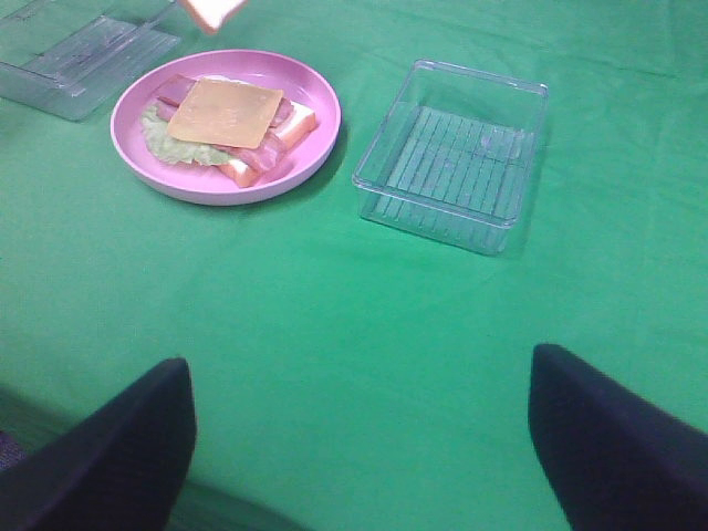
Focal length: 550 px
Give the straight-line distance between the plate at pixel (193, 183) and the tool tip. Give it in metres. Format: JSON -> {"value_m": 0.394}
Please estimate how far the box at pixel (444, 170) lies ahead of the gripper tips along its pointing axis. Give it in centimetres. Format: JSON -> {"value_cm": 40.1}
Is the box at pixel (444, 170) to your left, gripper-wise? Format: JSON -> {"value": false}
